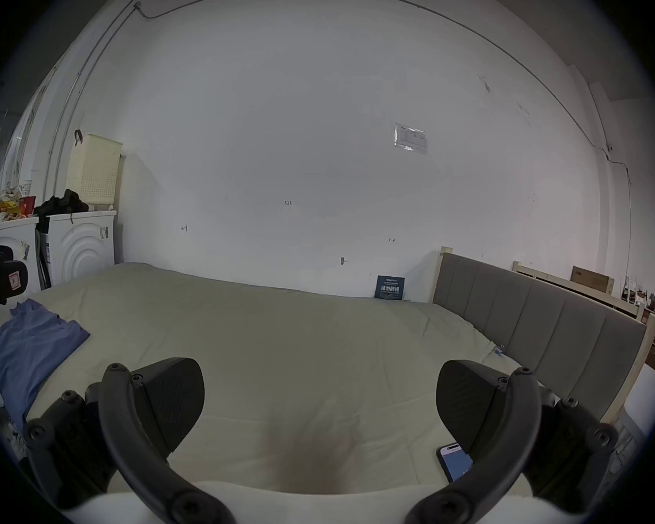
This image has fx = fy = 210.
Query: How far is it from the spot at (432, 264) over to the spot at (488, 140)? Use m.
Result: Roughly 1.050m.
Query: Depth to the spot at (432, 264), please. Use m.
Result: Roughly 1.199m.
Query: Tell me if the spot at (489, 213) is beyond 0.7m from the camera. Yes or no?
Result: yes
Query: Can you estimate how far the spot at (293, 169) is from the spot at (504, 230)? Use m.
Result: That's roughly 1.546m.
